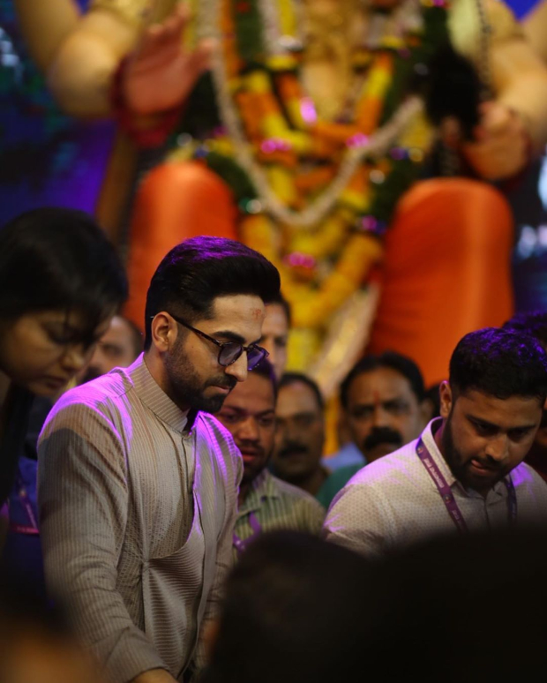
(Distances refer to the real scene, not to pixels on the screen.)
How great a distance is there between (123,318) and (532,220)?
422 centimetres

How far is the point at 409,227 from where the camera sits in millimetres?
8820

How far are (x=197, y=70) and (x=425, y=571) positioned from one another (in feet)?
22.9

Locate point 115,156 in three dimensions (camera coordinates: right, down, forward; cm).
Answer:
(-77, -90, 962)

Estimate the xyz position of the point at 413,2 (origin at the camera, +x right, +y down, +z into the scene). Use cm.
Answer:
(67, -163, 952)

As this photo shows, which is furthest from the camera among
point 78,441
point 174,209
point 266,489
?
point 174,209

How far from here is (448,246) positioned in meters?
8.61

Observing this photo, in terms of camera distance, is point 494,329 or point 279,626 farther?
point 494,329

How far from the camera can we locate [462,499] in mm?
4227

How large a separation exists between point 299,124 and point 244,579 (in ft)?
23.6

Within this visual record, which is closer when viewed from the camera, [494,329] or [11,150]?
[494,329]

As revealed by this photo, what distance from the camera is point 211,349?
3.74 m

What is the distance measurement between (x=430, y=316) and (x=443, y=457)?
4413 millimetres

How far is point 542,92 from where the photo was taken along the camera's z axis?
909 cm

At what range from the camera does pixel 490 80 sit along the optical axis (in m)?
9.37

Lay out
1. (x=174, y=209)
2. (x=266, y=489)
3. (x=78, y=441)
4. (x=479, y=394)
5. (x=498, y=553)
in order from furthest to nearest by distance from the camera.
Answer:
(x=174, y=209), (x=266, y=489), (x=479, y=394), (x=78, y=441), (x=498, y=553)

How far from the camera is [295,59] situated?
9273mm

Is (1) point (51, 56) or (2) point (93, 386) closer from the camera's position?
(2) point (93, 386)

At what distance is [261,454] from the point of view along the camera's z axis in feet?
16.5

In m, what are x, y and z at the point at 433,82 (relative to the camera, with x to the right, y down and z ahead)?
(0.75, -1.22, 9.28)

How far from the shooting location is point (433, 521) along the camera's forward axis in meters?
4.11

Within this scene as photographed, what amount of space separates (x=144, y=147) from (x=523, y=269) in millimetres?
2107

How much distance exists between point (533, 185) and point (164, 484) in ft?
22.6
